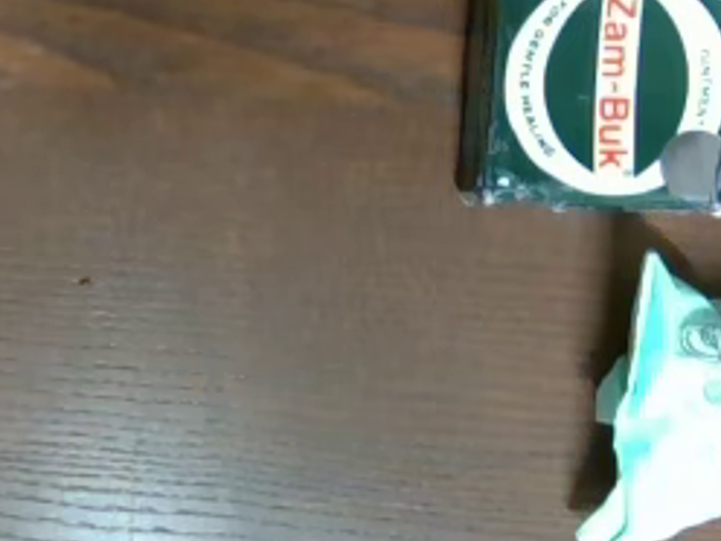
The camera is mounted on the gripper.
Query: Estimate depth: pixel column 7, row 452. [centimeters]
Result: Pixel column 7, row 452 sits about 25.9 cm away.
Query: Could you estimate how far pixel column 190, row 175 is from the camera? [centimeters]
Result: Looks like 26.3 cm.
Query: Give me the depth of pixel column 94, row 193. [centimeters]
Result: Close to 25.9 cm.
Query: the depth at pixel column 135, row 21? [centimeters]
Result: It's about 25.9 cm away.
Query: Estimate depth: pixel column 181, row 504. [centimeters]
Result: The depth is 26.7 cm.
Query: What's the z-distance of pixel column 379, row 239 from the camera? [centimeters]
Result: Around 27.2 cm.
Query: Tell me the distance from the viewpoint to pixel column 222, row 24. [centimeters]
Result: Estimated at 26.2 cm.
